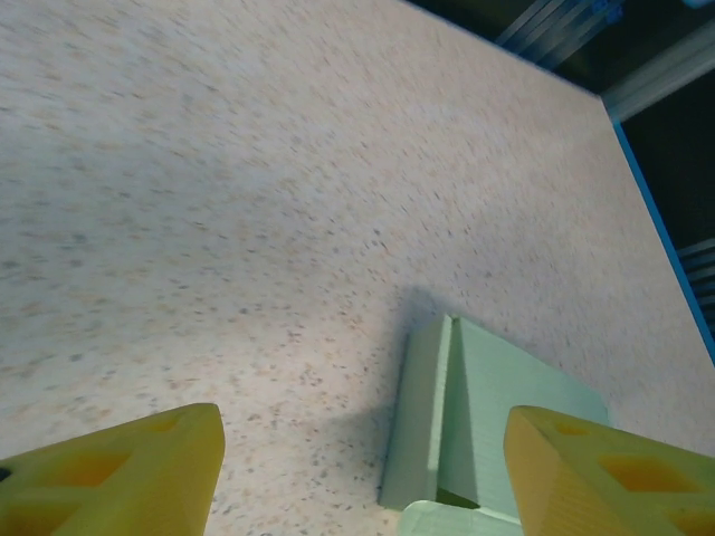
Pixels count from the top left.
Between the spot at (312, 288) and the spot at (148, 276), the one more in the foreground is the spot at (148, 276).
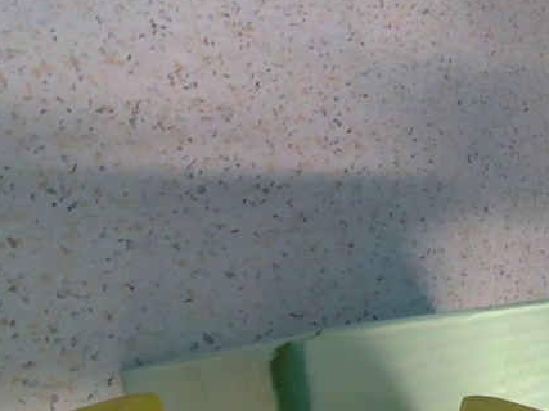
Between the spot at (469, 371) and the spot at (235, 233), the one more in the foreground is the spot at (469, 371).
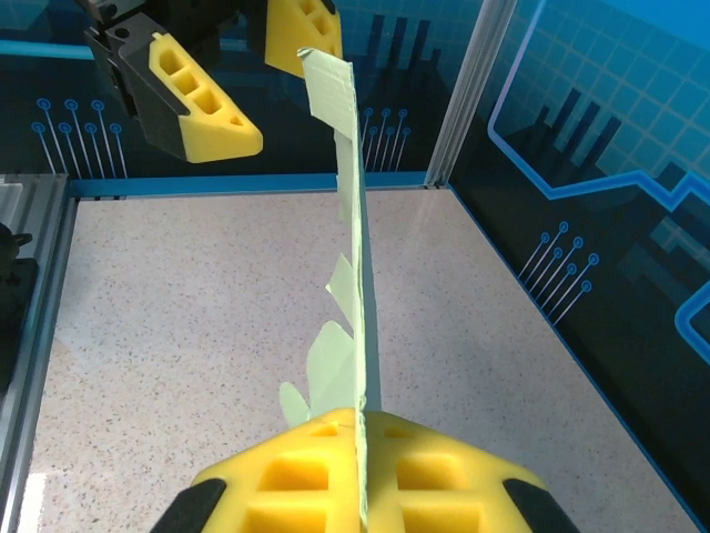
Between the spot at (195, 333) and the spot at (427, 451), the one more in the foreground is the spot at (427, 451).
